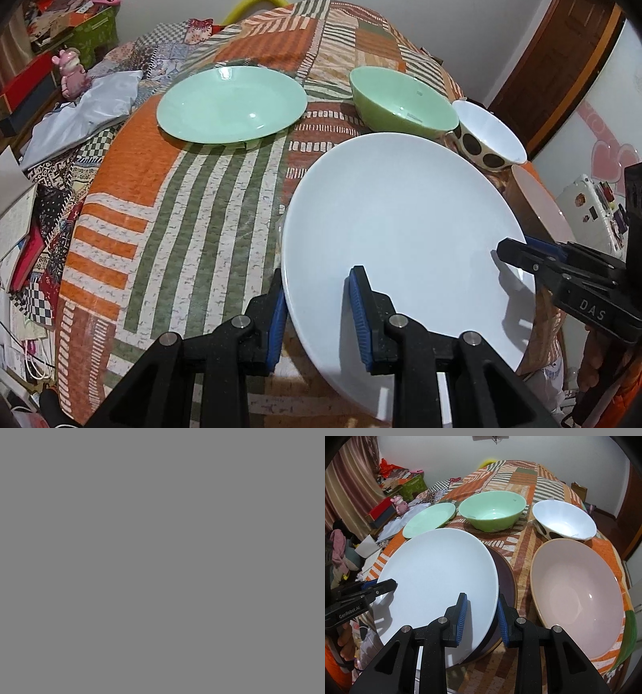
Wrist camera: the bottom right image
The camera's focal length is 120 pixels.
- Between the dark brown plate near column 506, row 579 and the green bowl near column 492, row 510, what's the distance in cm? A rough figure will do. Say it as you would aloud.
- twenty-one centimetres
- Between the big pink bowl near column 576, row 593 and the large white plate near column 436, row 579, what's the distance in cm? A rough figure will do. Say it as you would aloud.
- twenty centimetres
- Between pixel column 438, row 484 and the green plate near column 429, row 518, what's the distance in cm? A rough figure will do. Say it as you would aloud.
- eighty centimetres
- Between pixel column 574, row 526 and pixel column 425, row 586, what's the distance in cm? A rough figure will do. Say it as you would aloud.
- thirty-two centimetres
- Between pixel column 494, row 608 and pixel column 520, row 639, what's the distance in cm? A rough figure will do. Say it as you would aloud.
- four centimetres
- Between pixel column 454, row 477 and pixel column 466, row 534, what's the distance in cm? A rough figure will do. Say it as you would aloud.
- one hundred sixty-nine centimetres
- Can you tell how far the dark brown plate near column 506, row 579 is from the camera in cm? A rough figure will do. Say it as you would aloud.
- fifteen centimetres
